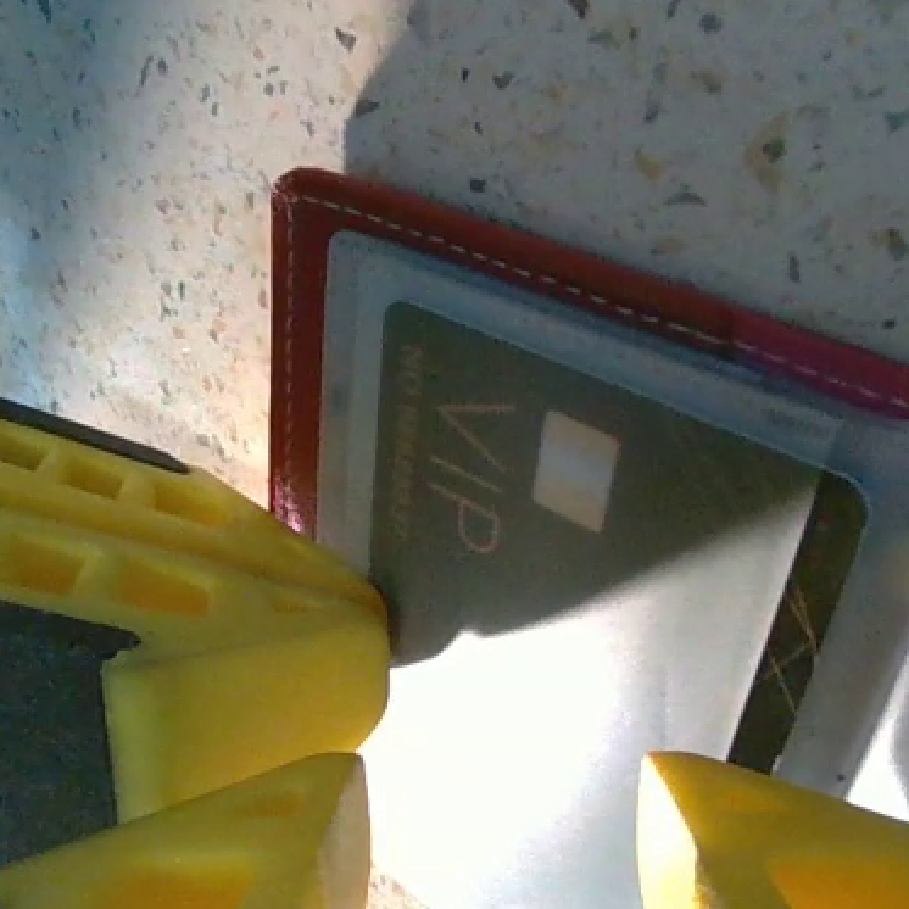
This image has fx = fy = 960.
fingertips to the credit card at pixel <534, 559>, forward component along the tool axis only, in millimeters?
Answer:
About 18 millimeters.
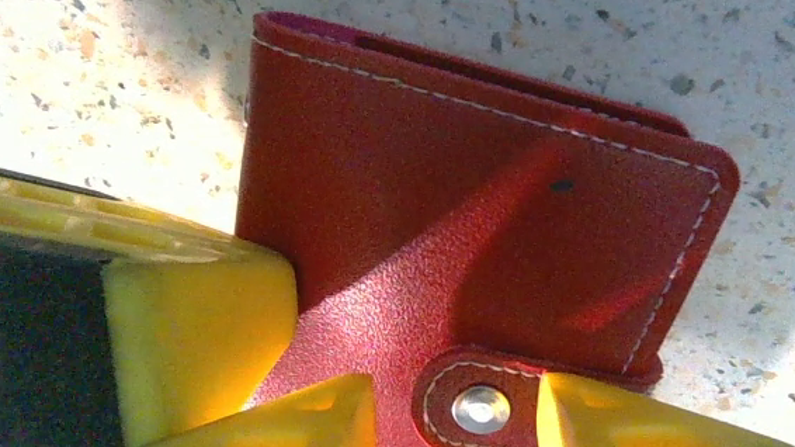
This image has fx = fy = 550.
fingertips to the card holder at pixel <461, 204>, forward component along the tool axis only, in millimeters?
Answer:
About 7 millimeters.
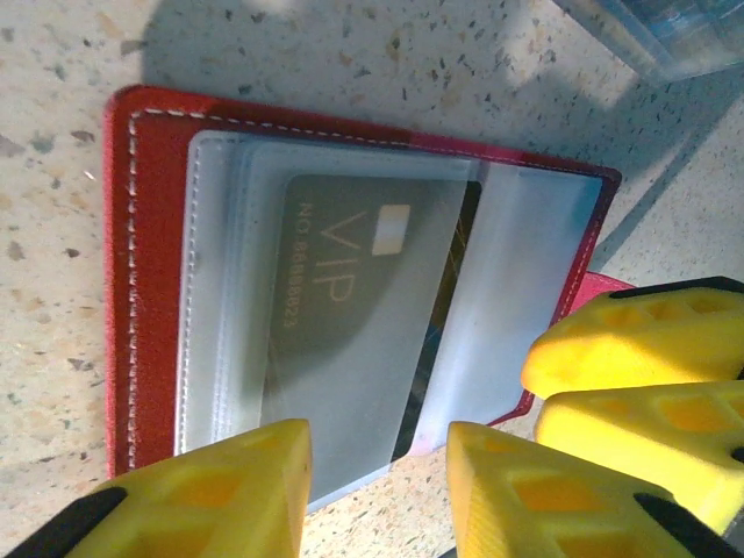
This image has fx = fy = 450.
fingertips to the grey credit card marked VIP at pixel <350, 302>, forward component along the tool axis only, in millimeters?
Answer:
About 16 millimeters.
